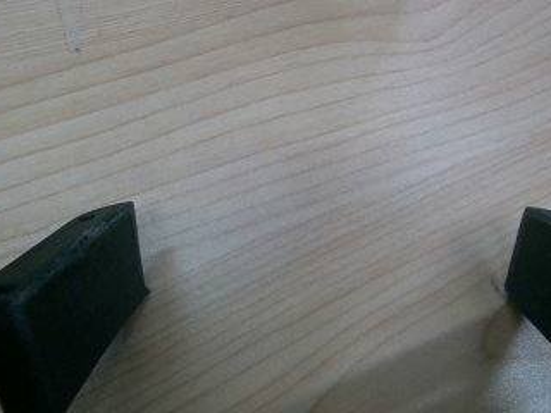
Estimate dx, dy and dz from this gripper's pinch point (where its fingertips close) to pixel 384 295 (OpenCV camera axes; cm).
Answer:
(1.5, 1.6, -1.6)

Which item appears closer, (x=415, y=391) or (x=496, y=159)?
(x=415, y=391)

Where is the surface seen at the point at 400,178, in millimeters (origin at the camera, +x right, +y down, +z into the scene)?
(37, -9, 111)

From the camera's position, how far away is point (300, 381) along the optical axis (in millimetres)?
89

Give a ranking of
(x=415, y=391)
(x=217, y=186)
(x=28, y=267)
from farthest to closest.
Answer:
(x=217, y=186) → (x=415, y=391) → (x=28, y=267)

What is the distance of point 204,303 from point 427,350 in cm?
5.8

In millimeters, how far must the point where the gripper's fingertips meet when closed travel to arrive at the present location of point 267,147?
31

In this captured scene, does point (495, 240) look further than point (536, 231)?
Yes

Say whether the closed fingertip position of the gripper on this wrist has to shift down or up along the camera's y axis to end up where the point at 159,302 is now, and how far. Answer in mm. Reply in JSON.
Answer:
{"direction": "down", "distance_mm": 17}

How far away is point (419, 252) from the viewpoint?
10.1 centimetres

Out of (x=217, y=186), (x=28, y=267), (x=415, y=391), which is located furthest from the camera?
(x=217, y=186)

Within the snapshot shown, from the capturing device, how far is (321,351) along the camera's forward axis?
92 mm

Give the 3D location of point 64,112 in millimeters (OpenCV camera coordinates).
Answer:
(-68, -30, 123)

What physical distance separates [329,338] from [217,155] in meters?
0.06

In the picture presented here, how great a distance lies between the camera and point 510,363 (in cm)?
8.9

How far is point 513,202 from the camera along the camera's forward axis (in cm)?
10.7

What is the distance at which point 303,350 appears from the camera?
0.302 feet

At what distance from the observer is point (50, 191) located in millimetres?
112

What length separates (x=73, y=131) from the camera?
120mm

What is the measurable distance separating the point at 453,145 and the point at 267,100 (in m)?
0.06

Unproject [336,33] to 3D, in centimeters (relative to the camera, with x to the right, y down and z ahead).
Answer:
(2.2, -6.3, 13.4)

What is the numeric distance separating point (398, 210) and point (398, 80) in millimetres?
48

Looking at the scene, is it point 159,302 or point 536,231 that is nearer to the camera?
point 536,231

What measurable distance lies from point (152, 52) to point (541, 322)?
13.8 cm

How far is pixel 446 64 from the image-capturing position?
128mm

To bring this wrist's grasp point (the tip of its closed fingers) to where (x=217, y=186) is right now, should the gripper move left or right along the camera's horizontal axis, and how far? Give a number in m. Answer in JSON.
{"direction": "left", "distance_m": 0.031}
